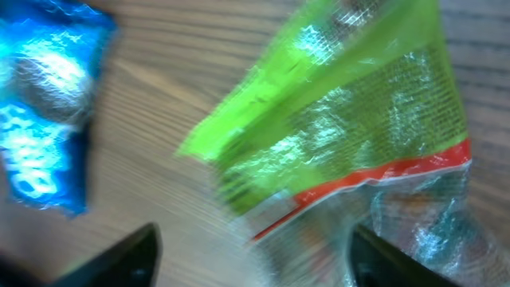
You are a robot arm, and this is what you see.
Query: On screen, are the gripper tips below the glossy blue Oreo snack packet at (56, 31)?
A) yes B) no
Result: A
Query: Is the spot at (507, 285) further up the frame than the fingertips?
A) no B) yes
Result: A
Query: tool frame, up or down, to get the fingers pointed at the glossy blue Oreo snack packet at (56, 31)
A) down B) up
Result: B
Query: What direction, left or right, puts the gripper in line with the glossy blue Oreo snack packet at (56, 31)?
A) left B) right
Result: A
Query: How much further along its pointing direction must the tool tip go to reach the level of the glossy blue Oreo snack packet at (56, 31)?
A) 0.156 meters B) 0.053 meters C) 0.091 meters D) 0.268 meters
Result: C
